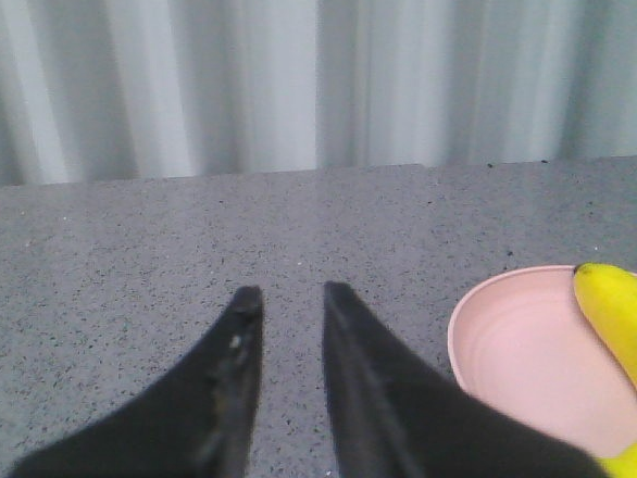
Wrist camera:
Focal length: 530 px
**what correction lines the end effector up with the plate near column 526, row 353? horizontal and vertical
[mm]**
Right by 154 millimeters, down by 143 millimeters

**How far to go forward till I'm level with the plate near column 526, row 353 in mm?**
About 188 millimeters

